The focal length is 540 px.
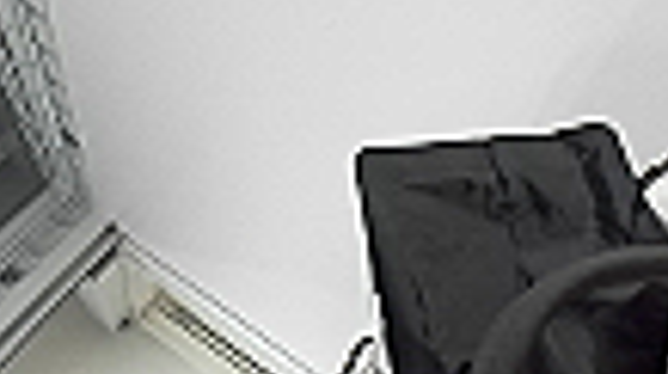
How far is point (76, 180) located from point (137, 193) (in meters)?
0.252

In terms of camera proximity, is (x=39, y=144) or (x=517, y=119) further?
(x=39, y=144)

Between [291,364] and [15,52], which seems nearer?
[15,52]

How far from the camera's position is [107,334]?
2.688m

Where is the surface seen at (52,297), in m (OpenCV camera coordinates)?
(-0.727, 0.286, 1.487)

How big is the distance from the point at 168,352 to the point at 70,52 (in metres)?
2.101

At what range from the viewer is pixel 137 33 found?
0.739 meters

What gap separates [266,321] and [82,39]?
82.5 cm

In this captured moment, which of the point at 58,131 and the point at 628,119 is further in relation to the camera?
the point at 58,131

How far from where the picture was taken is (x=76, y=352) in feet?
8.653

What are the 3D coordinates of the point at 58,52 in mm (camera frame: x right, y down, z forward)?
(-465, -231, 952)

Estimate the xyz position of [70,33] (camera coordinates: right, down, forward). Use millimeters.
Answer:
(-406, -239, 867)

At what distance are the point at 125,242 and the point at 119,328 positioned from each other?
1243 mm

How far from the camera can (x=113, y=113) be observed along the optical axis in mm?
1005

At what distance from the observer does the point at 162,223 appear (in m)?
1.317

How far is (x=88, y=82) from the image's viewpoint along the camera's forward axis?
96.2cm

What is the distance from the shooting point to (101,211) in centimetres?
155.0

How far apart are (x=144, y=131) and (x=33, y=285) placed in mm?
716

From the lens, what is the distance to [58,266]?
4.826 ft

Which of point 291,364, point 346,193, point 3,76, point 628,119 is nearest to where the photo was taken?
point 628,119

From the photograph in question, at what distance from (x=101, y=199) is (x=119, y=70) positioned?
713 mm

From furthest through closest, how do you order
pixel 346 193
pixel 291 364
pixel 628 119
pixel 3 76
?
pixel 291 364 → pixel 3 76 → pixel 346 193 → pixel 628 119

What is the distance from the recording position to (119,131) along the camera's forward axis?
3.429 feet
